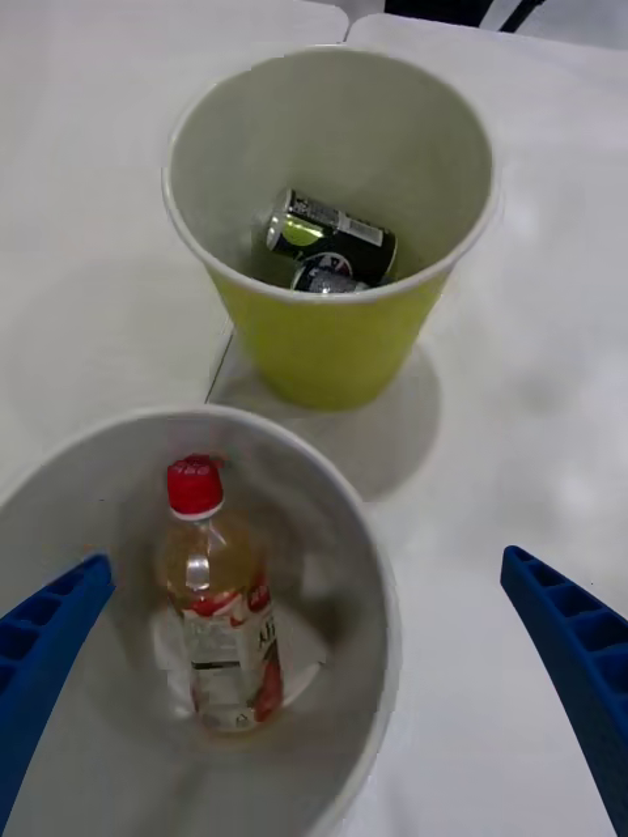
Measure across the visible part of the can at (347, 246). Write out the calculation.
Real span ≈ 10.4 cm
Endpoints: (272, 215), (390, 265)
Span in the image = sqrt((390 - 272)^2 + (265 - 215)^2) = 128 px
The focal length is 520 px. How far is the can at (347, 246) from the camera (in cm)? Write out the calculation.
Distance = focal length * real span / span in the image = 520 * 10.4 / 128 = 42.2 cm
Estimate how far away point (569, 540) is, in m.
0.45
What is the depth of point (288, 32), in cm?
69.4
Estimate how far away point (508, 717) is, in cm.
40.5
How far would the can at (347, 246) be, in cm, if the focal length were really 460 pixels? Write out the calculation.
Distance = focal length * real span / span in the image = 460 * 10.4 / 128 = 37.4 cm
